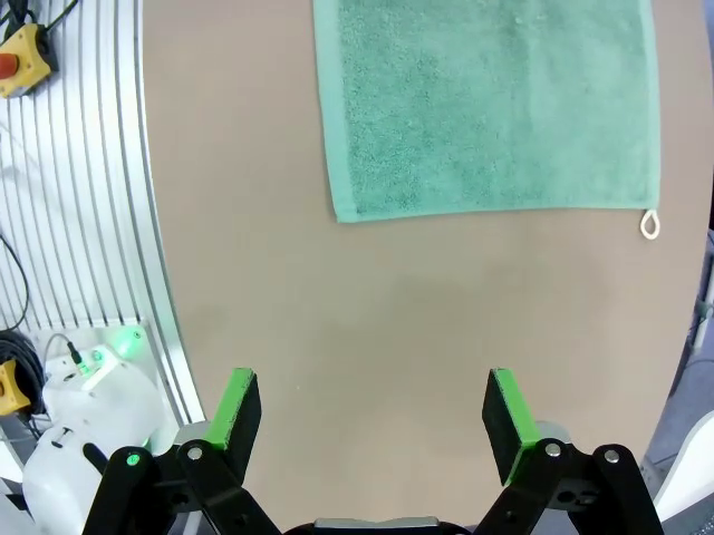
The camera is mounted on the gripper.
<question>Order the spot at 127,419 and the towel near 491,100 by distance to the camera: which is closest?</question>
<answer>towel near 491,100</answer>
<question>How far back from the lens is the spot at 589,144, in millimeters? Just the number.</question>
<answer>318</answer>
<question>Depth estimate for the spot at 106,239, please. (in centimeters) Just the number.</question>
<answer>46.5</answer>
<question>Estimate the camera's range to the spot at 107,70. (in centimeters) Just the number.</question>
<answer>39.3</answer>
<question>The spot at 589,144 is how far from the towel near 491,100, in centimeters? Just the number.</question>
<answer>10.6</answer>
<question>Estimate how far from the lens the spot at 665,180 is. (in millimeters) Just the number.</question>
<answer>331</answer>
